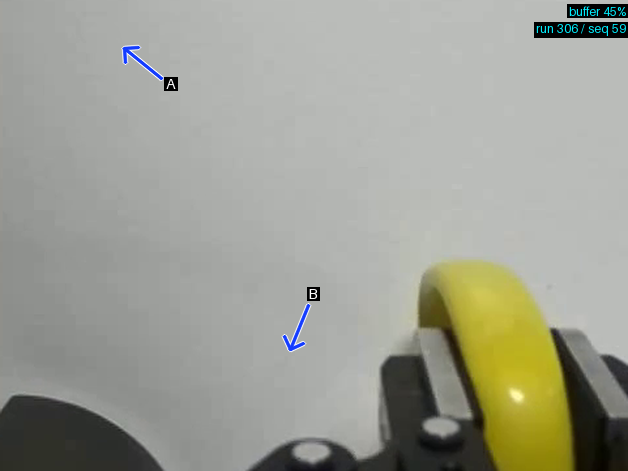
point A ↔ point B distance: 8.2cm
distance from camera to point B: 22.1cm
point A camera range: 20.8cm
